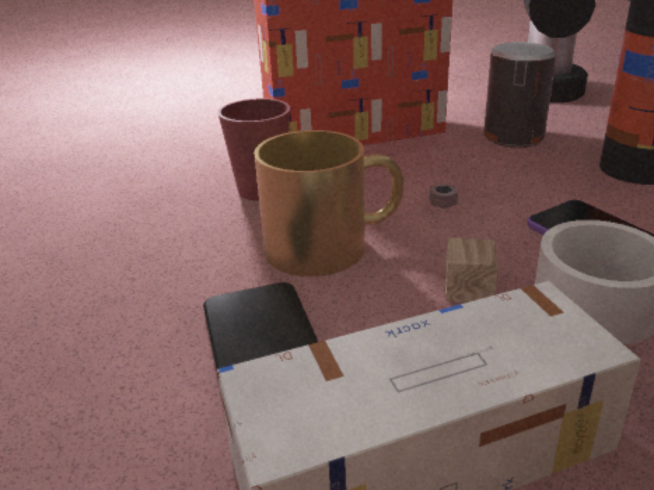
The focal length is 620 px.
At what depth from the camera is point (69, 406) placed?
0.397 m

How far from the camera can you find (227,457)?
35.7 centimetres

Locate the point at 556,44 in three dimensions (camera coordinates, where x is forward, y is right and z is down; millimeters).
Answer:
(830, 320, -280)

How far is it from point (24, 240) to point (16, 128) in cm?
32.9

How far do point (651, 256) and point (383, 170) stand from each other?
310 millimetres

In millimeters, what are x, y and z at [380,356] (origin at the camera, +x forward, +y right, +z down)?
(322, 28, 58)

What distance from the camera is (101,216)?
24.06 inches

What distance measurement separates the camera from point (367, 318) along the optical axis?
1.499ft

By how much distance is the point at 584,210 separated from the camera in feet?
1.856

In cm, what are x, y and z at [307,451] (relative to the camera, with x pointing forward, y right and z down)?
(27.2, -0.8, 8.9)

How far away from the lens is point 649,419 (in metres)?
0.363

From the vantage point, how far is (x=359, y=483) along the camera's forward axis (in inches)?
11.05

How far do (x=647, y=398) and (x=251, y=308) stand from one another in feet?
0.892

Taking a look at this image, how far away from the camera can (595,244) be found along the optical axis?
0.473 meters

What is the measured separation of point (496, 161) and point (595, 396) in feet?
1.367

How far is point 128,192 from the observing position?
2.147 ft
